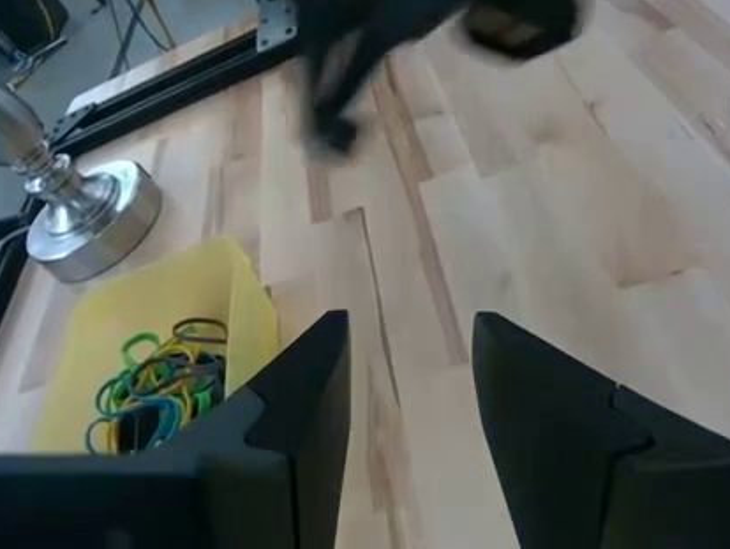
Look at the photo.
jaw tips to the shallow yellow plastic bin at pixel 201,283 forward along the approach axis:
25 centimetres.
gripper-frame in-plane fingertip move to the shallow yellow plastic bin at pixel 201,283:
Left by 12 centimetres; down by 10 centimetres.
